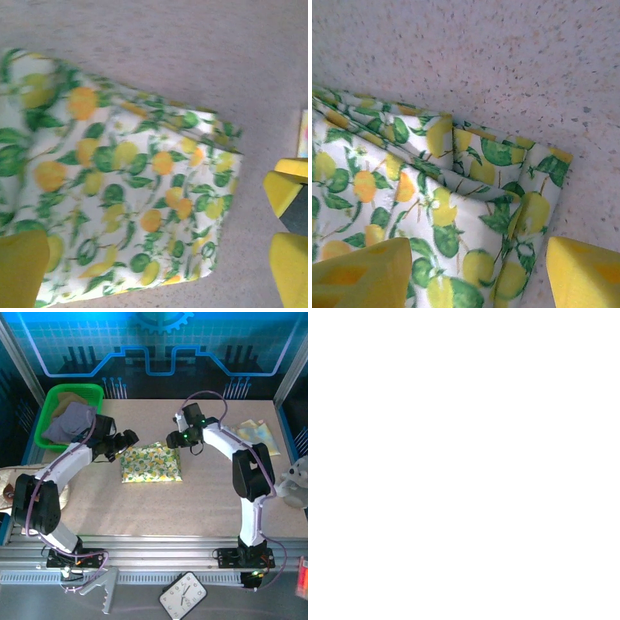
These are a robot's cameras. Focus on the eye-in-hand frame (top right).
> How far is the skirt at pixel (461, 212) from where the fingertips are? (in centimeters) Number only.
3.8
